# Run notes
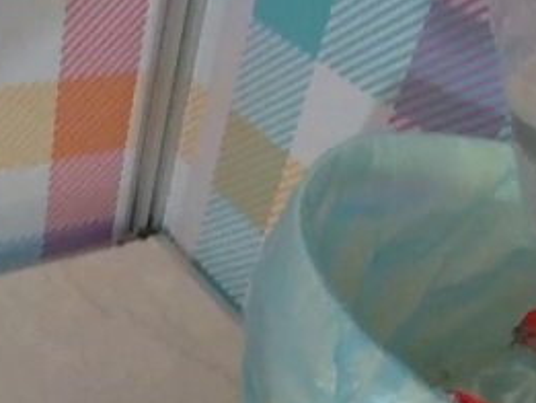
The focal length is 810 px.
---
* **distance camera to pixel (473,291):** 526 mm.
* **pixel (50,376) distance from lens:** 647 mm.
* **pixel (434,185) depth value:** 505 mm.
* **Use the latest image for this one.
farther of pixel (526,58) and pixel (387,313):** Pixel (387,313).
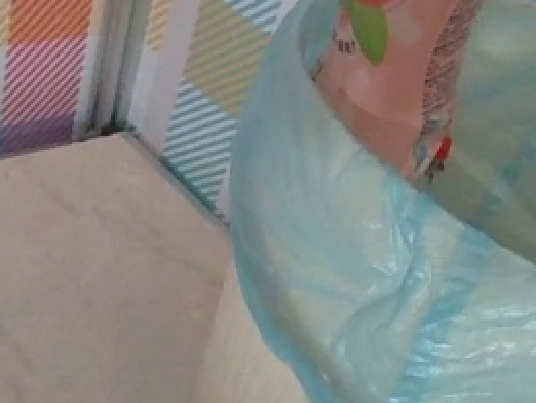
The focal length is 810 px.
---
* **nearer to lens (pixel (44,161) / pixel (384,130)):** Pixel (384,130).
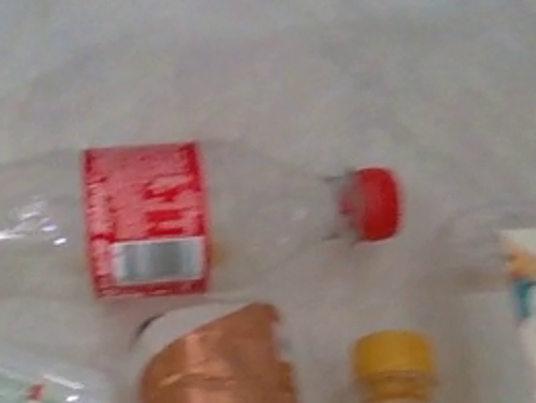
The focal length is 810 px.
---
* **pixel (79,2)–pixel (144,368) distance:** 235 mm.
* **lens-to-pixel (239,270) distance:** 320 mm.
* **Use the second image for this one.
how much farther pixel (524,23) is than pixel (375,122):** 149 mm.
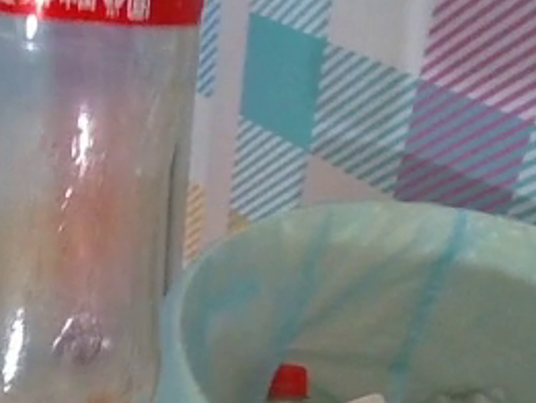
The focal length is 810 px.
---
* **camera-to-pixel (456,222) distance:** 470 mm.
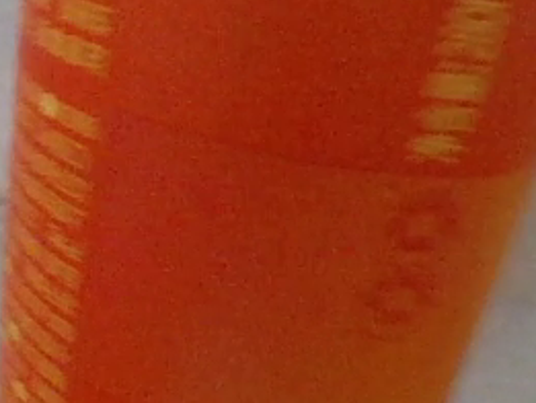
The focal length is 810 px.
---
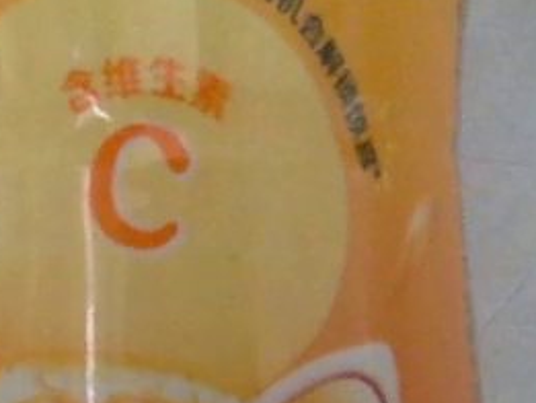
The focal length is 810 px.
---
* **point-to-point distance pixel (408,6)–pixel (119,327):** 31 mm.
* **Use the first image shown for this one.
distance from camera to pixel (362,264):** 478 mm.
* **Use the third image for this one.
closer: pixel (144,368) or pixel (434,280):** Pixel (144,368).
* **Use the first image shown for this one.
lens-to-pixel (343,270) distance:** 467 mm.
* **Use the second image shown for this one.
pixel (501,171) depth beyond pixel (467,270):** 238 mm.
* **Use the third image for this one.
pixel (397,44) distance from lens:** 435 mm.
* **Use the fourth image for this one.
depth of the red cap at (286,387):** 449 mm.
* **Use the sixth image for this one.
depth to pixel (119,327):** 51 mm.
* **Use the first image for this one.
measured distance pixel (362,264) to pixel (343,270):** 17 mm.
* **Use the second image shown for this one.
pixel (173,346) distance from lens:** 595 mm.
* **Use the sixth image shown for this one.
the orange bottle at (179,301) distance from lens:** 52 mm.
